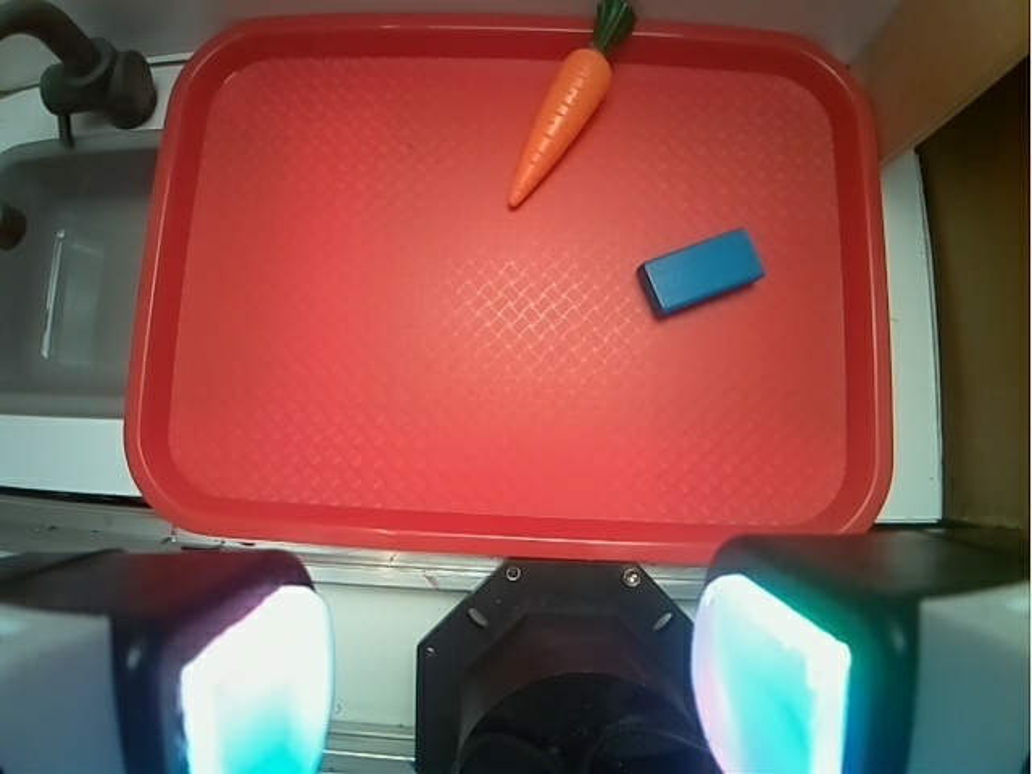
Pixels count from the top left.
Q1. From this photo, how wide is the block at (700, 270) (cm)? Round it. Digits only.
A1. 3

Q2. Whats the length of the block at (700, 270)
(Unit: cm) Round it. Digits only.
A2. 7

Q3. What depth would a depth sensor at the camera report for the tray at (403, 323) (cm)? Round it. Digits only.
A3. 31

